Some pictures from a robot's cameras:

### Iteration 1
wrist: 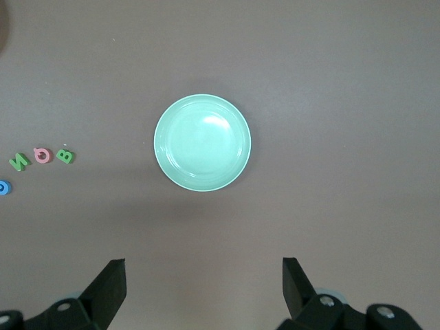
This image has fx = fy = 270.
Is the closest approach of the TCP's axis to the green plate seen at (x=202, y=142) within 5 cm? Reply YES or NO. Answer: NO.

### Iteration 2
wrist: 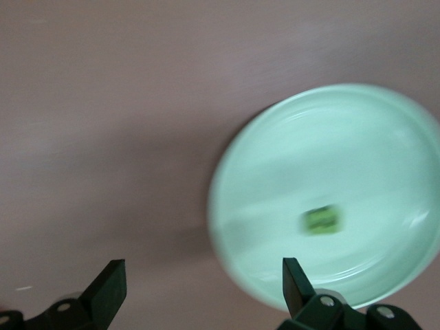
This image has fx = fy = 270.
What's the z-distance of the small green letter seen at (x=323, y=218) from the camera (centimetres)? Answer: 23.9 cm.
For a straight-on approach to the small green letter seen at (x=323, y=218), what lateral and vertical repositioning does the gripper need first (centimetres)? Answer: Right: 10.2 cm, then up: 0.4 cm.

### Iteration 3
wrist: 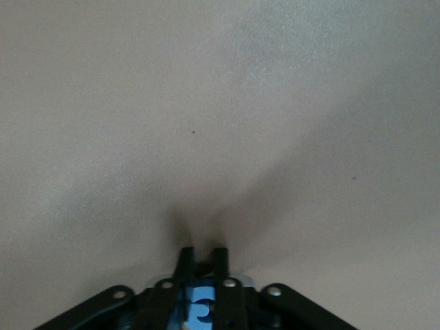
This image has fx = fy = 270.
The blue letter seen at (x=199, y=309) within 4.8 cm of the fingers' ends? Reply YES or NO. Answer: YES.
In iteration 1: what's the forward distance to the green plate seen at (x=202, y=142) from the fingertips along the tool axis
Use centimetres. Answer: 40.8 cm.
